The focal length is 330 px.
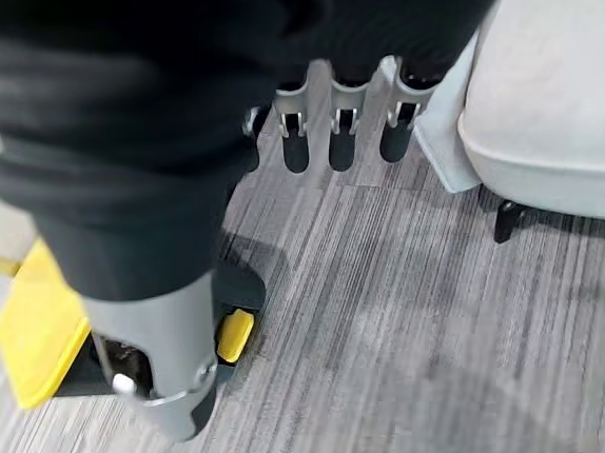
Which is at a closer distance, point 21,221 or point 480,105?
point 480,105

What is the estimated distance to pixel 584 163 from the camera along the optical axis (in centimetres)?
35.1

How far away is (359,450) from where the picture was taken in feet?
2.066

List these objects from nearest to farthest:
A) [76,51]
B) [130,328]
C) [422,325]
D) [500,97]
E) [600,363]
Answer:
[76,51]
[130,328]
[500,97]
[600,363]
[422,325]

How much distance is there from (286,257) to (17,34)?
87.8cm

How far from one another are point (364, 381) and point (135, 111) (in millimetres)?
728

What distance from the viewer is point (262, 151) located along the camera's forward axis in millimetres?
1148

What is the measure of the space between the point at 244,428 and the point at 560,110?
817mm

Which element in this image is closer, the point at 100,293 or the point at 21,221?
the point at 100,293

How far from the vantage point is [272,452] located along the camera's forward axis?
708 millimetres

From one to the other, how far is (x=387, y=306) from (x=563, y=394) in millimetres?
299

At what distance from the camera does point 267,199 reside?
3.400 ft

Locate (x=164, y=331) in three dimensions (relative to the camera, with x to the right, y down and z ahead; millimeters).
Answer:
(-26, 20, 61)

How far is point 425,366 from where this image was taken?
63.5 cm

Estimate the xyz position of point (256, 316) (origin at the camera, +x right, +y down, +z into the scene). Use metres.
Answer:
(-0.122, 0.240, 0.876)

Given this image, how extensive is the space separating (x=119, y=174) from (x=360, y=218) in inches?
31.81

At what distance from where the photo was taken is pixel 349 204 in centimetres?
86.9

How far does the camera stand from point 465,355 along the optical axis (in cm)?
61.1

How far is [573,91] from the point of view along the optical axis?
332 mm

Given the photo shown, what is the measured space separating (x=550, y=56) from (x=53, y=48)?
0.436 meters

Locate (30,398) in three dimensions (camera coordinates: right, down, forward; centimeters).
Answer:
(-41.4, 26.2, 47.4)

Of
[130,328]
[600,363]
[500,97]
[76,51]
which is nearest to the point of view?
[76,51]

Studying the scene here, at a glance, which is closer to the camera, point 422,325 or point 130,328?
point 130,328
